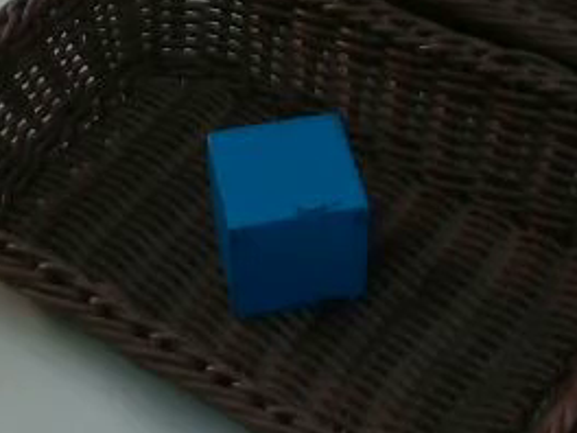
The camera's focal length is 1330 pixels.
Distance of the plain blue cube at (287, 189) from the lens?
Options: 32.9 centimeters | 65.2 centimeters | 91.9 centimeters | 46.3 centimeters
46.3 centimeters
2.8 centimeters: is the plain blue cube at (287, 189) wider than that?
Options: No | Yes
Yes
